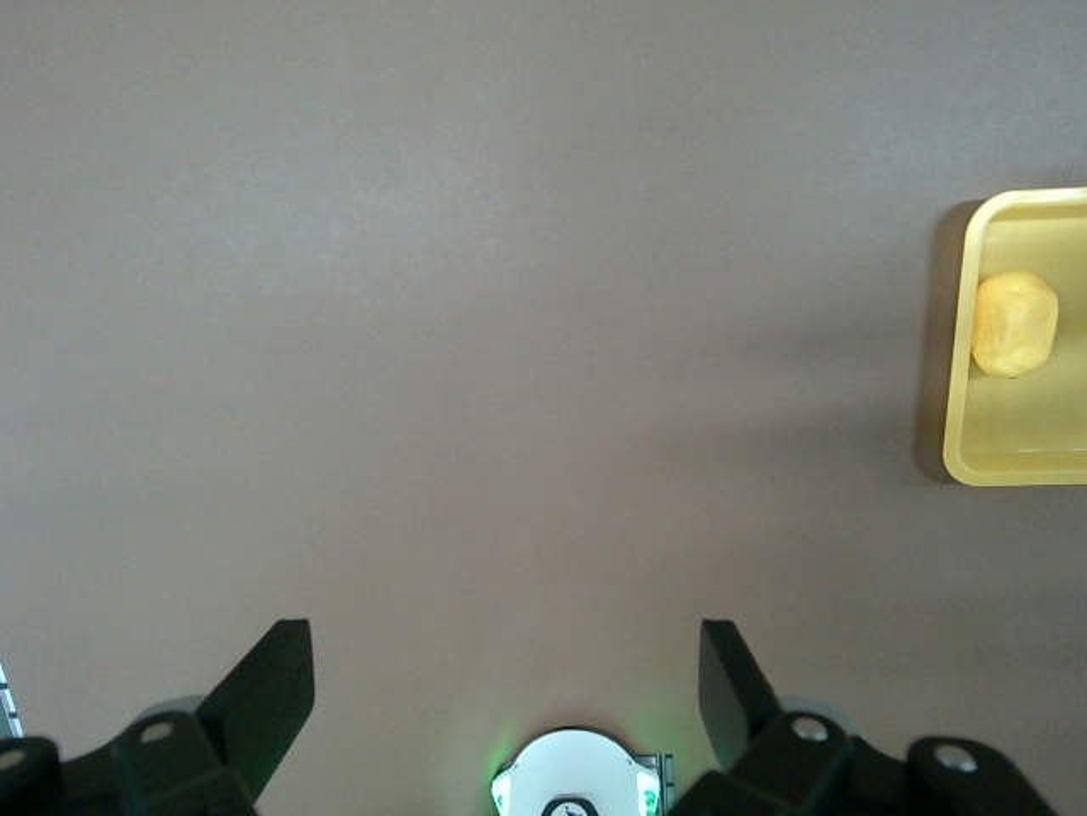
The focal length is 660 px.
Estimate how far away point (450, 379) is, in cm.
63.9
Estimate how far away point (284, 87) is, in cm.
58.8
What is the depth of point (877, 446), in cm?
62.3
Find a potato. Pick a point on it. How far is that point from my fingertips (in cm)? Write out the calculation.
Where the fingertips would meet: pixel (507, 664), depth ≈ 16.4 cm
Potato: pixel (1018, 325), depth ≈ 55.9 cm
Forward = object depth - fingertip depth = 55.9 - 16.4 = 39.5 cm
Right of the fingertips ≈ 41.2 cm
Down from the fingertips ≈ -13.9 cm
Distance = √(forward² + right² + down²) = √(39.5² + 41.2² + (-13.9)²) = 58.7 cm
